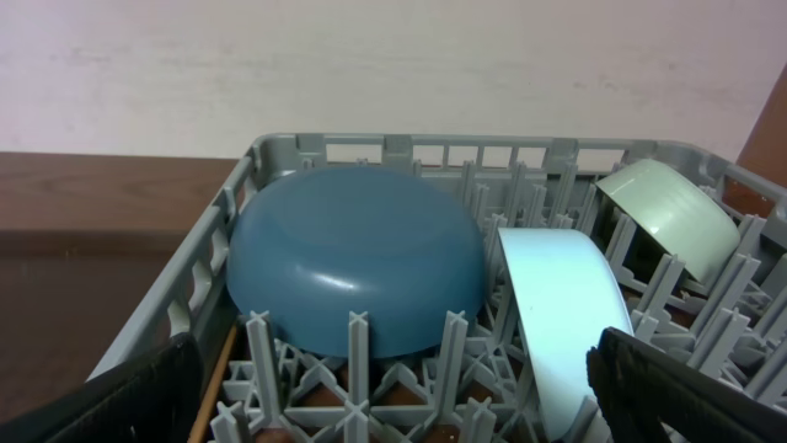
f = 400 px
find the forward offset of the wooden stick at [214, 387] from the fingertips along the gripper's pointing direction 11.3 cm
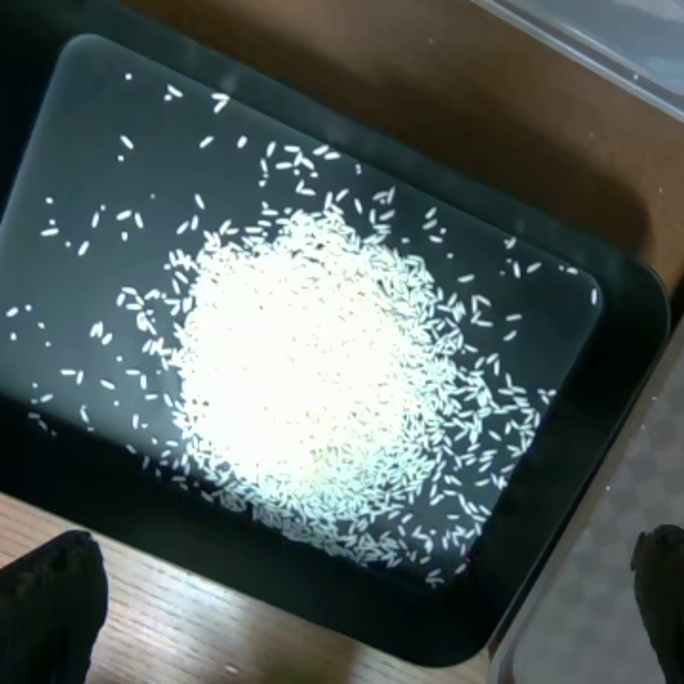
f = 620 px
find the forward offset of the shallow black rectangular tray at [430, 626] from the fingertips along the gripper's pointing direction 12.3 cm
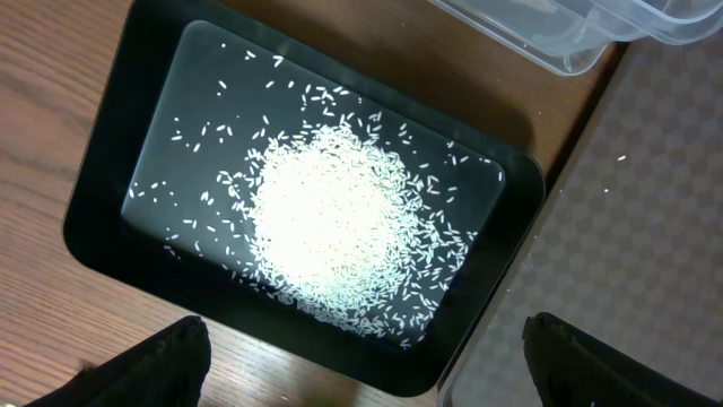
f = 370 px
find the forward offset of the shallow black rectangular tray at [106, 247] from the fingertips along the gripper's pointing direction 14.8 cm
